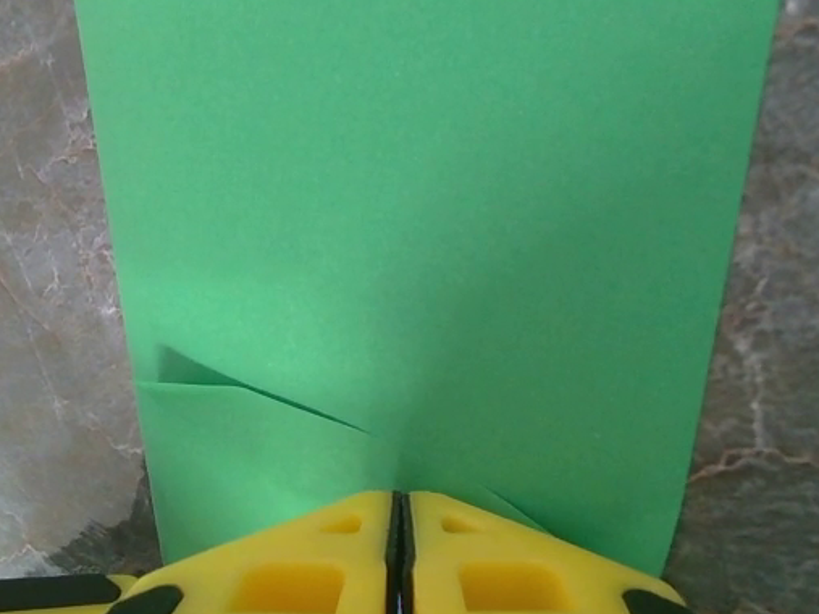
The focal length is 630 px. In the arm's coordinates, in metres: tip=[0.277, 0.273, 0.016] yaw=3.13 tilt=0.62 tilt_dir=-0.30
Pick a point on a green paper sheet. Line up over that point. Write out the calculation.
Green paper sheet: pixel (424, 141)
Going straight down, the gripper lands at: (408, 516)
Offset right in the image ≈ 0.002 m
Offset up in the image ≈ 0.055 m
Image right, in the arm's axes = (cos(yaw), sin(yaw)) = (cos(3.13), sin(3.13)) = (-1.000, 0.012)
Image up, in the arm's axes = (-sin(yaw), cos(yaw)) = (-0.012, -1.000)
Move = offset right · image right + offset up · image up = 0.002 · (-1.000, 0.012) + 0.055 · (-0.012, -1.000) = (-0.003, -0.055) m
Goal = tip + move = (0.277, 0.273) + (-0.003, -0.055) = (0.274, 0.218) m
Distance to move = √((-0.003)² + (-0.055)²) = 0.055 m
Already lined up (within 0.02 m)? 0.055 ≥ 0.02, so no
